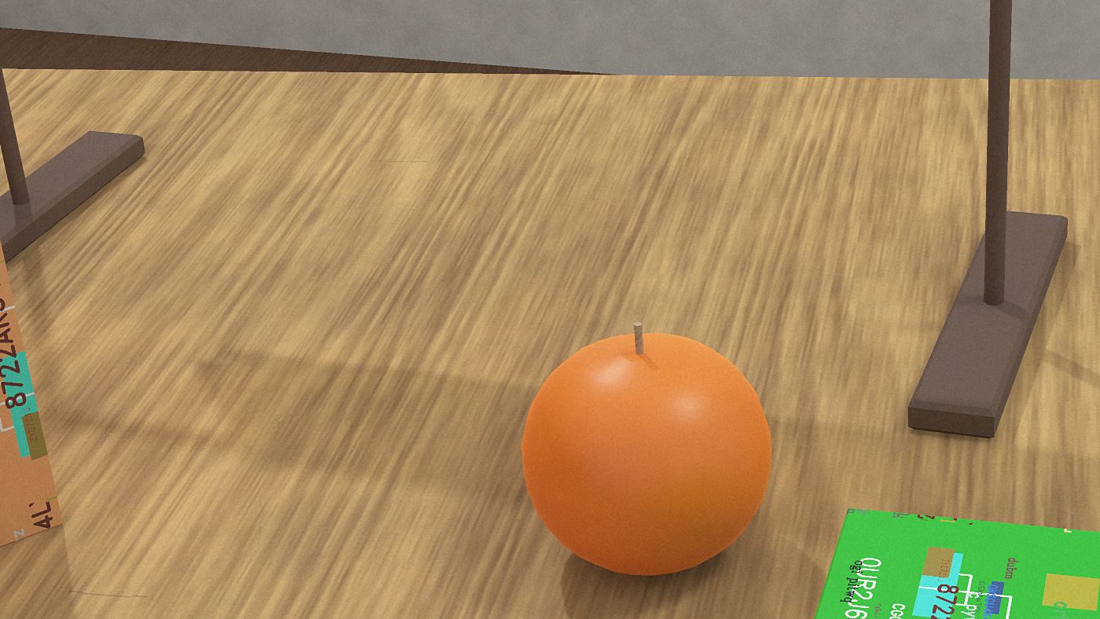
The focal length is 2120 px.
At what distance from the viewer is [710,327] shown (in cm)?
82.0

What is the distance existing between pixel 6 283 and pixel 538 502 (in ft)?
0.615

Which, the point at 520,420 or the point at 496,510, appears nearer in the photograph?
the point at 496,510

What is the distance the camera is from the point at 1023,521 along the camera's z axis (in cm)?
68.8

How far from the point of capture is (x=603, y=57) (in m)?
3.376

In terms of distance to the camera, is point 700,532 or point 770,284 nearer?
point 700,532

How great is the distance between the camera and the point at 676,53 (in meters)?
3.323

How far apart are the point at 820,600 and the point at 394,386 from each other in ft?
0.874

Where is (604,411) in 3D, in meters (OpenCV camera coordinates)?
(0.017, 0.031, 0.641)

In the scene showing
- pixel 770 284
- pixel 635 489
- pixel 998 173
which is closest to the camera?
pixel 635 489

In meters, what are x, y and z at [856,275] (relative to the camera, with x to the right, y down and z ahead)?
(0.123, -0.014, 0.849)

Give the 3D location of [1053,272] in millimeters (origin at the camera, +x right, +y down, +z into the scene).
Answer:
(198, -14, 832)

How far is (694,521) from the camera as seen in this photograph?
64.2cm

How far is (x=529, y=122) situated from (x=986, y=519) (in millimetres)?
390

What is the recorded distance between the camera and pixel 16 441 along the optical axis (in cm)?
70.9

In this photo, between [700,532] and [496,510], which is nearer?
[700,532]

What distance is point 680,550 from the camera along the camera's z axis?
64.8cm

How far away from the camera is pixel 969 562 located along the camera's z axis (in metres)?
0.582

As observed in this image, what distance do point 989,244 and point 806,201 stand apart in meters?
0.142

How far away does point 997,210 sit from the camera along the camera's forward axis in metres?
0.775

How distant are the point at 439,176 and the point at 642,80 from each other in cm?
13.8

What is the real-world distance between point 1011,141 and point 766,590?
1.175 feet

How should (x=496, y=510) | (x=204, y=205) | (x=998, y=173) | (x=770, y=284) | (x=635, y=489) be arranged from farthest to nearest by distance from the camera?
(x=204, y=205) > (x=770, y=284) > (x=998, y=173) > (x=496, y=510) > (x=635, y=489)
